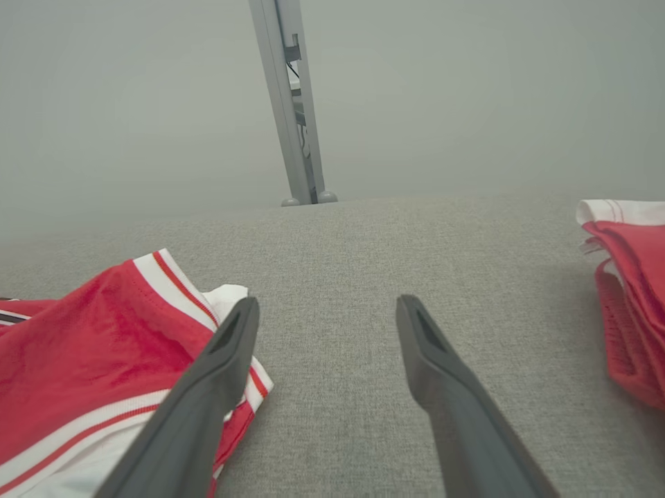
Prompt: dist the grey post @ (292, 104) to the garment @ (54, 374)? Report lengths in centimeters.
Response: Roughly 53.9 centimeters.

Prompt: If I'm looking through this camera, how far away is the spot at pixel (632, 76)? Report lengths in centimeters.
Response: Roughly 53.9 centimeters.

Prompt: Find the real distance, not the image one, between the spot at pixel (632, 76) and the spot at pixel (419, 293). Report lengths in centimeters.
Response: Roughly 59.1 centimeters.

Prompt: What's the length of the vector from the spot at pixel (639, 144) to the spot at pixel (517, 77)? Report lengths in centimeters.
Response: Roughly 25.4 centimeters.

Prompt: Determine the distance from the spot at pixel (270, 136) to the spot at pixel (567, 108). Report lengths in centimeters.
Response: Roughly 49.3 centimeters.

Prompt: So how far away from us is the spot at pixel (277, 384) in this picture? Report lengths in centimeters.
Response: Roughly 17.7 centimeters.

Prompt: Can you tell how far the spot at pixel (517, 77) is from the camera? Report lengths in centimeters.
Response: Roughly 55.3 centimeters.

